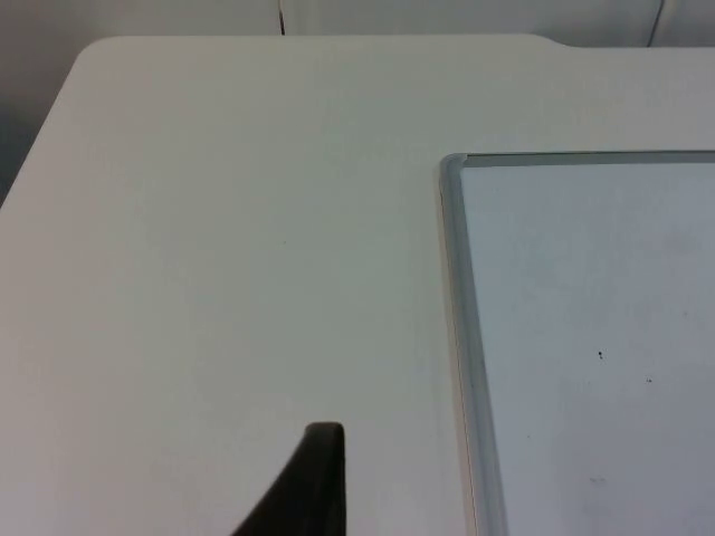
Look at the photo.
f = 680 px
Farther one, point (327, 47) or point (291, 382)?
point (327, 47)
